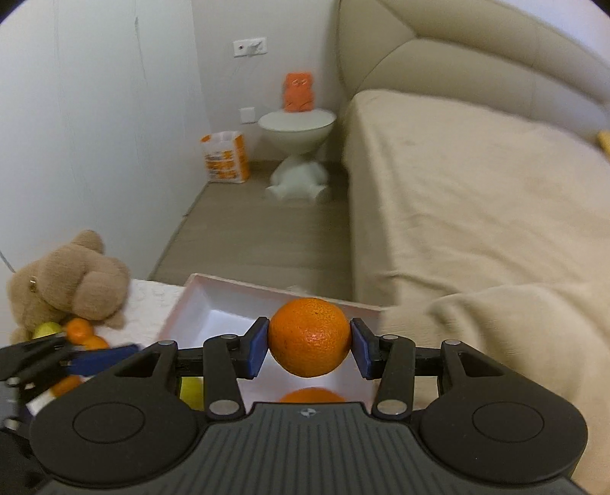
Prompt: I want to know how far the surface at x=157, y=47 is from the surface at x=219, y=227. Measure in millimetres. Answer in a sentence.
Response: Measured point to point, the surface at x=157, y=47 and the surface at x=219, y=227 are 902 mm apart.

Prompt: Find a mandarin. Give the pixel, then the depth in millimetres.
Response: x=308, y=335, 118 mm

Prompt: Locate a yellow-green fruit with one point.
Response: x=191, y=388

Prompt: Where in the image do you see a white box, and how far from the camera (in millimetres)?
Response: x=214, y=300, 305 mm

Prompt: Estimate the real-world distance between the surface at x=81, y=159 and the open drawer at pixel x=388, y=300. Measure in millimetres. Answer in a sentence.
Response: I don't see the open drawer anywhere in the frame.

